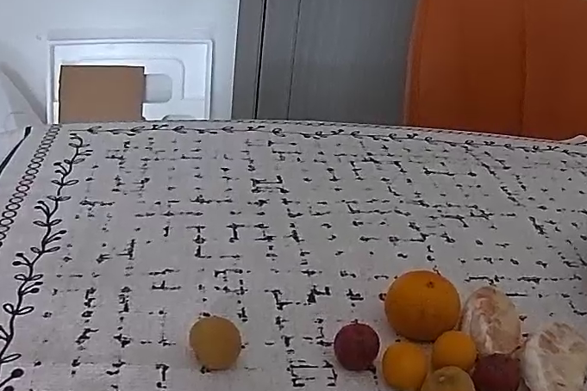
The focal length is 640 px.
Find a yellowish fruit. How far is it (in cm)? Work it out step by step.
Location: (214, 338)
Edges: (215, 316), (215, 370)
Size in the image = 370 − 316 = 54 px
Physical size ≈ 2.7 cm
Distance from the camera = focal length × physical size / size in the image = 640 × 2.7 / 54 = 32.0 cm
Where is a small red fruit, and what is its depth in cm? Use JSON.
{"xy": [358, 343], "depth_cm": 32.8}
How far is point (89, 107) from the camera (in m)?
1.67
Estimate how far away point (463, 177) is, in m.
0.55
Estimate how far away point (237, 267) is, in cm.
39.1
